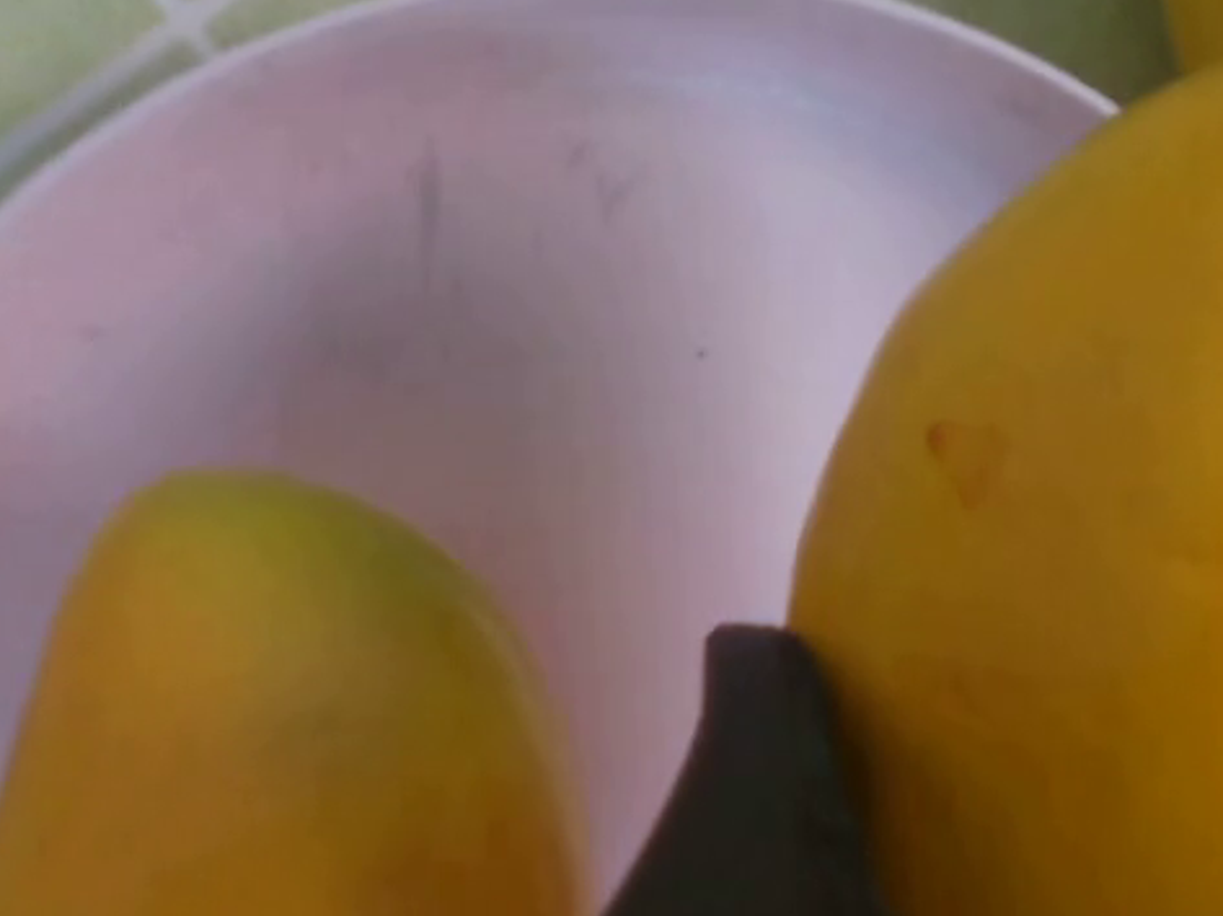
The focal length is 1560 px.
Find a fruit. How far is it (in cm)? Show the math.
Pixel: (283, 803)
Edge pixels: (16, 749), (546, 749)
Size in the image = 546 − 16 = 530 px
Physical size ≈ 5.0 cm
Distance from the camera = focal length × physical size / size in the image = 1560 × 5.0 / 530 = 14.7 cm
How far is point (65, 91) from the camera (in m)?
0.181
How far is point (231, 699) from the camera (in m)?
0.137
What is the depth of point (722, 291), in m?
0.185
